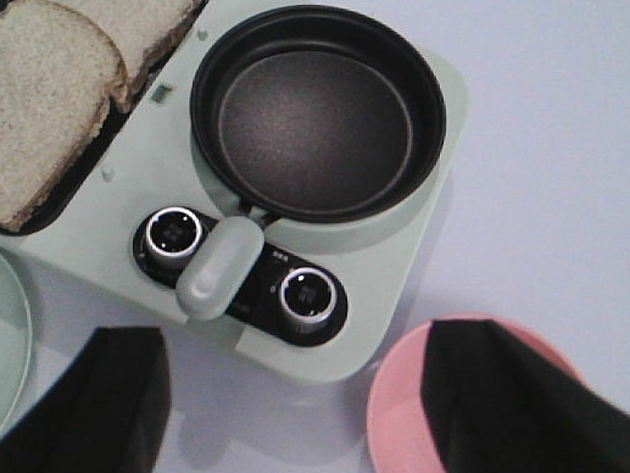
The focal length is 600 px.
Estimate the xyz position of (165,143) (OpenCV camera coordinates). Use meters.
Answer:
(-0.096, -0.059, 0.376)

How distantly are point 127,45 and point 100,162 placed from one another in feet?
0.26

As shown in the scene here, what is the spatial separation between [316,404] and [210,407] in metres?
0.07

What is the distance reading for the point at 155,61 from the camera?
1.296 ft

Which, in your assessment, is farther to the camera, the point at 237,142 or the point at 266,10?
the point at 266,10

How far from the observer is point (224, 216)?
362 mm

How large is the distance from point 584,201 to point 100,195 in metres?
0.35

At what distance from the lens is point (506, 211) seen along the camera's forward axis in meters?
0.46

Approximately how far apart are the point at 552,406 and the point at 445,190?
0.38 meters

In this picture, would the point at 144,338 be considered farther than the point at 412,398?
No

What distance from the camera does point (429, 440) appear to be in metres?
0.37

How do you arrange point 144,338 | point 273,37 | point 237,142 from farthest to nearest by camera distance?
point 273,37 → point 237,142 → point 144,338

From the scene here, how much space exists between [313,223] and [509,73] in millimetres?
255

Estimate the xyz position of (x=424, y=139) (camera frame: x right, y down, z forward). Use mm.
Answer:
(71, -63, 388)

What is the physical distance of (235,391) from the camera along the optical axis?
15.05 inches

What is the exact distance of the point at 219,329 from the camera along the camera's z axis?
1.103ft

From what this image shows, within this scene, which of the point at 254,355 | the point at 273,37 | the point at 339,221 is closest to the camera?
the point at 254,355

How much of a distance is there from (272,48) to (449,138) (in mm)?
136

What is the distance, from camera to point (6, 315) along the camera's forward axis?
14.70 inches

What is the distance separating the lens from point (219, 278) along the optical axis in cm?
30.7

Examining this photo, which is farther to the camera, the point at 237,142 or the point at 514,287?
the point at 514,287

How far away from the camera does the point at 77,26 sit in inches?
14.35

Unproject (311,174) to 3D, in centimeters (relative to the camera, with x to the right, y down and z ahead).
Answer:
(-0.2, -3.9, 38.2)
